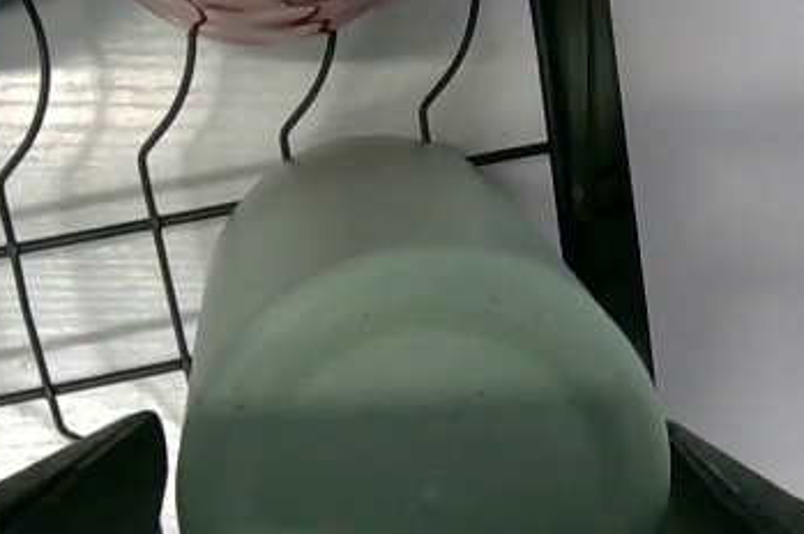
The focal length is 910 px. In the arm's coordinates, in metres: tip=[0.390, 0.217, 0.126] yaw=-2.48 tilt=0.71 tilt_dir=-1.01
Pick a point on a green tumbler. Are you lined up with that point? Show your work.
Green tumbler: pixel (427, 463)
Going straight down, the gripper lands at: (395, 438)
Gap right in the image ≈ 0.002 m
Gap up in the image ≈ 0.010 m (measured parallel to the ground, though from here the point appears below the landing spot)
Image right, in the arm's axes = (cos(yaw), sin(yaw)) = (cos(-2.48), sin(-2.48)) = (-0.789, -0.614)
Image up, in the arm's axes = (-sin(yaw), cos(yaw)) = (0.614, -0.789)
Move = gap right × image right + gap up × image up = 0.002 × (-0.789, -0.614) + 0.010 × (0.614, -0.789) = (0.005, -0.009) m
Goal = tip + move = (0.390, 0.217) + (0.005, -0.009) = (0.395, 0.208) m
Distance to move = √(0.005² + (-0.009)²) = 0.010 m
Lined up (within 0.02 m)? 0.010 < 0.02, so yes
